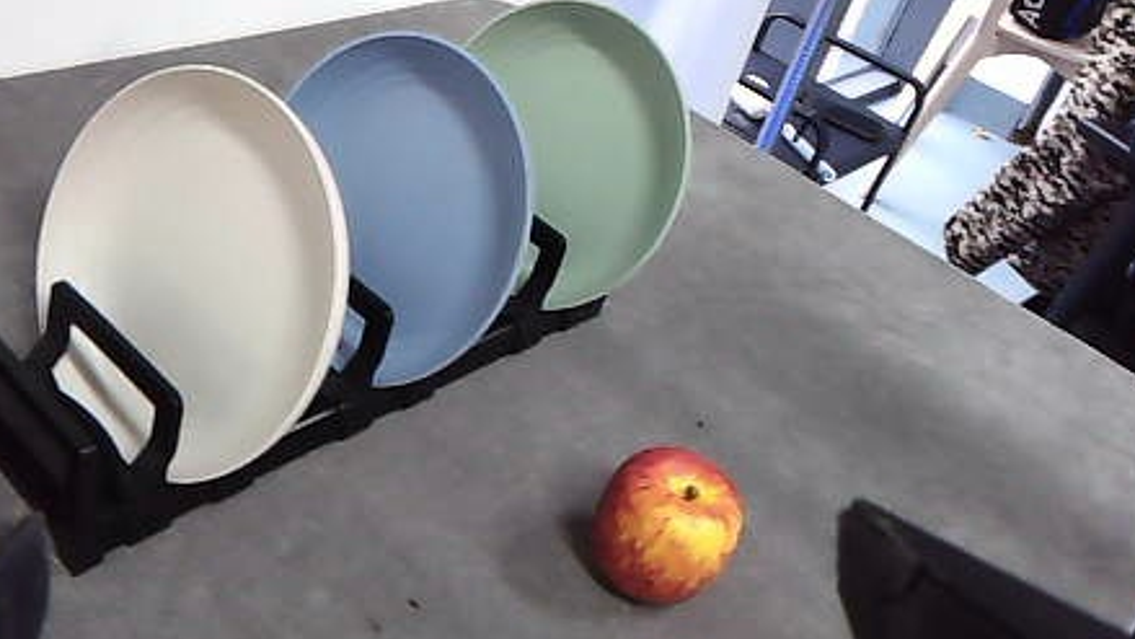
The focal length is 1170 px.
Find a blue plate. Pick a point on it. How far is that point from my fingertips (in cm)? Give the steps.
Where the fingertips would meet: at (444, 547), depth ~ 13.3 cm
Blue plate: at (417, 133), depth ~ 67.3 cm
Forward = object depth - fingertip depth = 67.3 - 13.3 = 54.0 cm
Right of the fingertips ~ -1.6 cm
Down from the fingertips ~ -12.9 cm
Straight-line distance = sqrt(forward**2 + right**2 + down**2) = sqrt(54.0**2 + (-1.6)**2 + (-12.9)**2) = 55.5 cm
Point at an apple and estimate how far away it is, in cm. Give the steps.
Location: (670, 513)
Edges: (631, 595), (701, 456)
Size in the image = sqrt((701 - 631)**2 + (595 - 456)**2) = 156 px
Real size ~ 8.0 cm
Distance from the camera = focal length * real size / size in the image = 1170 * 8.0 / 156 = 60.0 cm
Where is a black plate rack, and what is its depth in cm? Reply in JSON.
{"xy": [102, 503], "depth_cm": 54.4}
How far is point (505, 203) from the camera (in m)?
0.630
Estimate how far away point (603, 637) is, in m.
0.584
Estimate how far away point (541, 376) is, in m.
0.739
